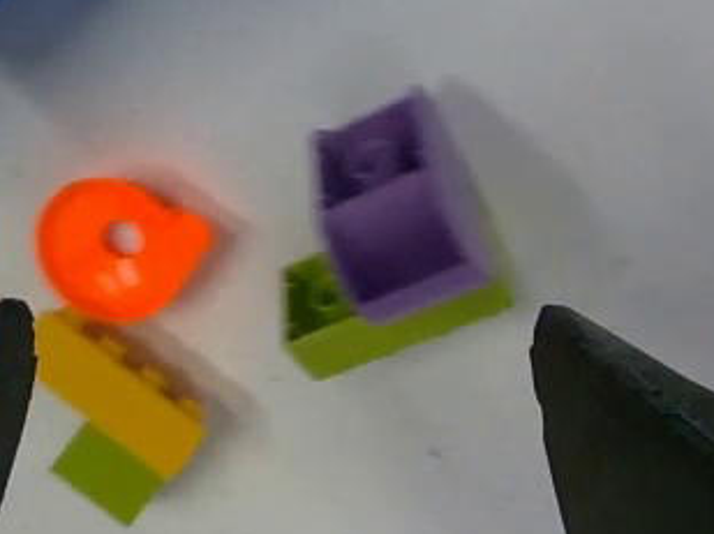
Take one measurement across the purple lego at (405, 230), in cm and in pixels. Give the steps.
Actual span ≈ 5.3 cm
Edges: (363, 119), (434, 305)
Span in the image = √((434 − 363)² + (305 − 119)²) = 199 px
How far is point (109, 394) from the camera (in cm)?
28.1
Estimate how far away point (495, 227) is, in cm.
27.0
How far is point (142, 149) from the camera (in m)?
0.282
